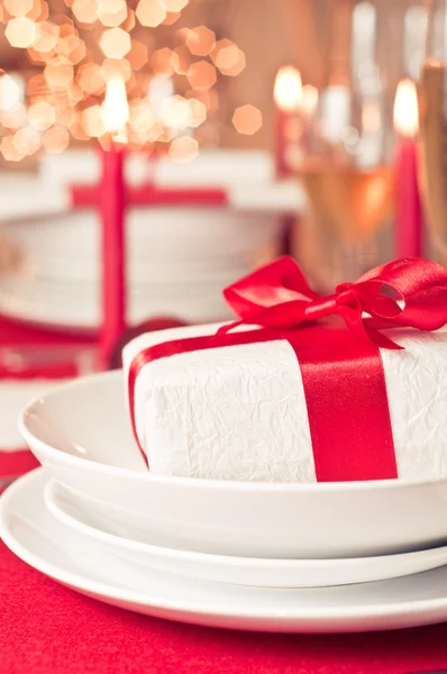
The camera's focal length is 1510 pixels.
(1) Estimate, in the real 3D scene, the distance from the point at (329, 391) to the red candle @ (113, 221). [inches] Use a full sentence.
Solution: The 3D distance between the point at (329, 391) and the red candle @ (113, 221) comes to 14.4 inches.
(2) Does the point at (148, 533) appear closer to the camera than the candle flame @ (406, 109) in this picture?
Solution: yes
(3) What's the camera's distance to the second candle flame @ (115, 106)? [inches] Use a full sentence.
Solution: The scene depth at the second candle flame @ (115, 106) is 42.2 inches.
